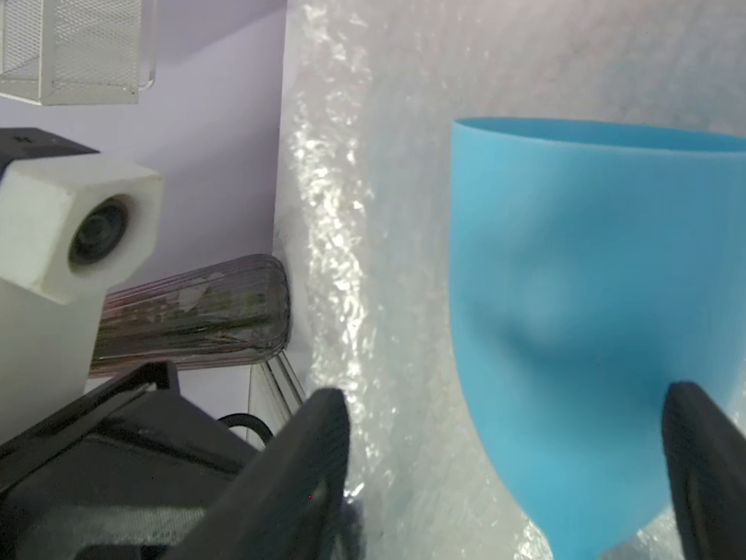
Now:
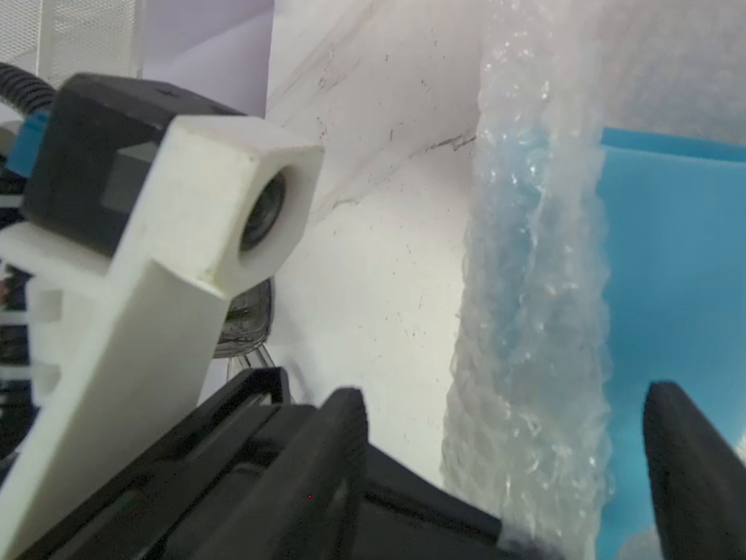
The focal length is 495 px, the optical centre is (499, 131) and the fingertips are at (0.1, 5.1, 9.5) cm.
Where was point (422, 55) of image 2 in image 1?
[430, 47]
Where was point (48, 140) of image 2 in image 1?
out of view
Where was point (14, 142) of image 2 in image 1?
out of view
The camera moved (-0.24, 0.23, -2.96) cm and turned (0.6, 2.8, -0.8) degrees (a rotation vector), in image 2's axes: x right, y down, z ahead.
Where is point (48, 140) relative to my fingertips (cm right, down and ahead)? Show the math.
Match in image 1: out of view, so can't triangulate
Estimated depth ≈ 9.8 cm
Right of the camera = (x - centre x) * depth / focal length = (48 - 499) * 9.8 / 495 = -8.9 cm
Down from the camera = (y - centre y) * depth / focal length = (140 - 131) * 9.8 / 495 = 0.2 cm
From the fingertips = (right, down, depth) - fingertips = (-8.9, 0.2, 9.8) - (0.1, 5.1, 9.5) = (-9.0, -4.9, 0.3) cm
Between the fingers? no
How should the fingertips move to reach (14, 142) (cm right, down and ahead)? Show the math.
Match in image 1: out of view, so can't triangulate
Estimated depth ≈ 11.1 cm
Right of the camera = (x - centre x) * depth / focal length = (14 - 499) * 11.1 / 495 = -10.9 cm
Down from the camera = (y - centre y) * depth / focal length = (142 - 131) * 11.1 / 495 = 0.2 cm
From the fingertips = (right, down, depth) - fingertips = (-10.9, 0.2, 11.1) - (0.1, 5.1, 9.5) = (-11.0, -4.9, 1.6) cm
Between the fingers? no
